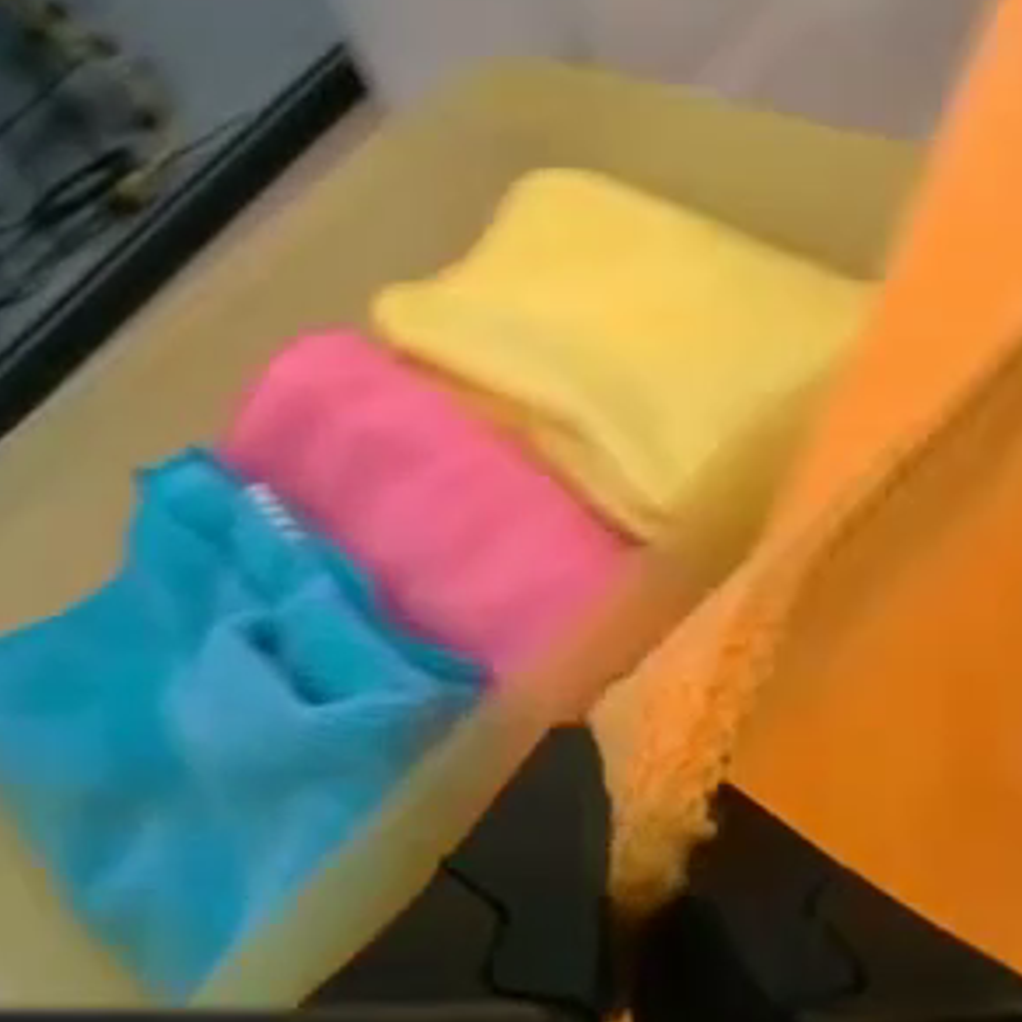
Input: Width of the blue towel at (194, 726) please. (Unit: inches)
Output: 3.8 inches
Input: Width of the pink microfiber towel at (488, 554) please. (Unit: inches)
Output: 1.8 inches
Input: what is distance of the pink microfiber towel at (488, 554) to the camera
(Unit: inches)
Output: 10.2 inches
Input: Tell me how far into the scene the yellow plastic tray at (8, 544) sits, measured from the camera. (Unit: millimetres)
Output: 342 millimetres
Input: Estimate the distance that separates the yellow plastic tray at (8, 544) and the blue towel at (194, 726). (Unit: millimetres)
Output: 133 millimetres
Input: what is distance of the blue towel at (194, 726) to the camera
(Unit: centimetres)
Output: 24.7 centimetres
